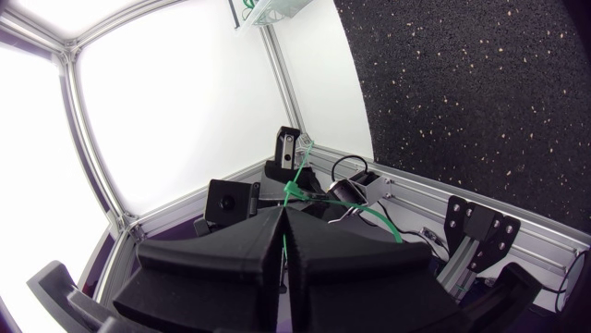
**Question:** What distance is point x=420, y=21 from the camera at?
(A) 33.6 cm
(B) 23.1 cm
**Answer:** B

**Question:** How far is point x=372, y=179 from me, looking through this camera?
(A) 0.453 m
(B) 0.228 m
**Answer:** A

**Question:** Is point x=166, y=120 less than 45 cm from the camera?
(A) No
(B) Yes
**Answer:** A

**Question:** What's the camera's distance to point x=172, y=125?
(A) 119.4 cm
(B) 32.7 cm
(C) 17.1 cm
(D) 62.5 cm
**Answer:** D

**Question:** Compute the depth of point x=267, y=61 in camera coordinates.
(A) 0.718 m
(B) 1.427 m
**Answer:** A

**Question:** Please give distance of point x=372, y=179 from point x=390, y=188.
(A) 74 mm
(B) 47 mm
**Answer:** B

